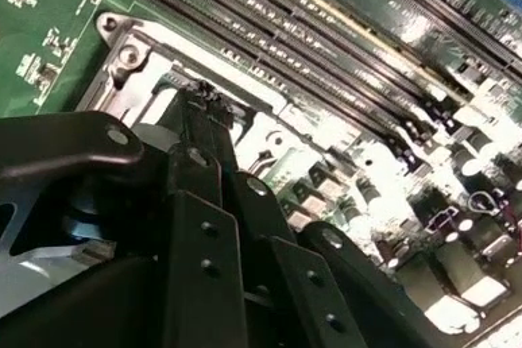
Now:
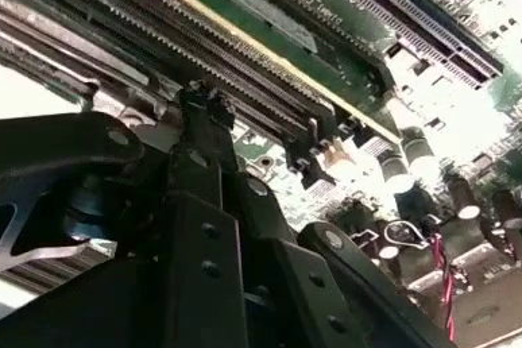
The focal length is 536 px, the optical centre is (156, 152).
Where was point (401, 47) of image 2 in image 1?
[467, 66]
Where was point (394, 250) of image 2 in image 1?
[469, 222]
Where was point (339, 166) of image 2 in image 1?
[436, 151]
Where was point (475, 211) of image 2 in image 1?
out of view
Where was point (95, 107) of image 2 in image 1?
[252, 125]
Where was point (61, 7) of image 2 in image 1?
[239, 52]
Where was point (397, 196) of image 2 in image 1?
[467, 179]
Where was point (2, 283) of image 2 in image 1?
hidden
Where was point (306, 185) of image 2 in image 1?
[412, 169]
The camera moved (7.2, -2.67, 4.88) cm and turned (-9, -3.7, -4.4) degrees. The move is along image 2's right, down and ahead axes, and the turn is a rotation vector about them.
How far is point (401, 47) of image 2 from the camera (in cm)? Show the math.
Same point in image 1: (467, 66)
Lens distortion: small
With the camera's turn undone = (467, 66) rotated by (9, 3.7, 4.4) degrees = (537, -1)
Shift in x = 537 - 401 = 136 px
Pixels from centre = 537 - 156 = 381 px
Depth = (focal length · move right - pixels from centre · move ahead) / shift = (536 · 7.2 - 381 · 4.88) / 136 = (3859.2 - 1859.28) / 136 = 1999.92 / 136 = 14.7 cm
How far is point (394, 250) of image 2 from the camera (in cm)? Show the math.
Same point in image 1: (469, 222)
Lens distortion: small
With the camera's turn undone = (469, 222) rotated by (9, 3.7, 4.4) degrees = (510, 164)
Shift in x = 510 - 394 = 116 px
Pixels from centre = 510 - 156 = 354 px
Depth = (focal length · move right - pixels from centre · move ahead) / shift = (536 · 7.2 - 354 · 4.88) / 116 = (3859.2 - 1727.52) / 116 = 2131.68 / 116 = 18.4 cm
